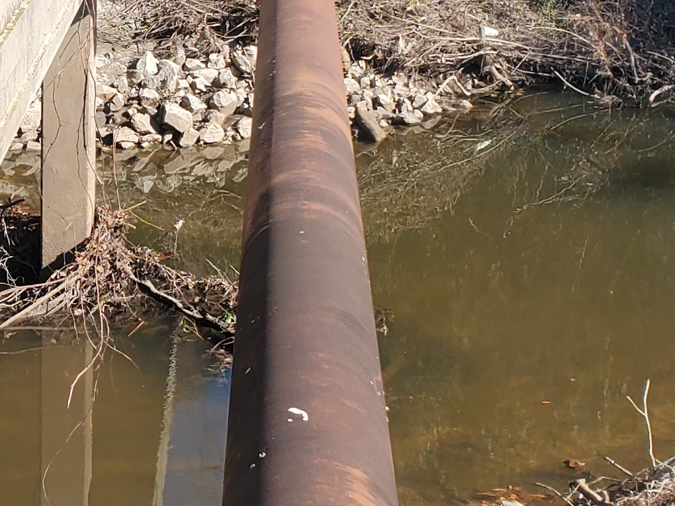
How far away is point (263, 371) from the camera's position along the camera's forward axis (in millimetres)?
1884

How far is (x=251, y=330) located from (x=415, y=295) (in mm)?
11192

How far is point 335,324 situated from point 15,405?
29.7 feet

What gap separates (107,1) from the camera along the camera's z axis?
1746 cm

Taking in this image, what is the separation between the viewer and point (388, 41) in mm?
17630

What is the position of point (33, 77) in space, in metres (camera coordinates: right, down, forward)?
(-1.14, -0.66, 6.07)

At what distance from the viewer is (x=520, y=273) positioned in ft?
45.5

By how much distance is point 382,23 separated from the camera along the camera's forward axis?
58.2 feet

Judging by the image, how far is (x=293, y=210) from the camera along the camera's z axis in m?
2.45

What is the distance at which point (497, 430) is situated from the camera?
35.8 feet

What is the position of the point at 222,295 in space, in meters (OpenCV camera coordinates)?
(-0.85, 0.31, 12.08)

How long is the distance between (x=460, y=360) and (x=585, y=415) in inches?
45.6

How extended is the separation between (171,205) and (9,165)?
5.23ft

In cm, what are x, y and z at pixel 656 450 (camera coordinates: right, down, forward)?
(198, 124, 1077)

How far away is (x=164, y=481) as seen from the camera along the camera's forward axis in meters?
10.1

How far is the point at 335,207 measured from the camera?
250 cm
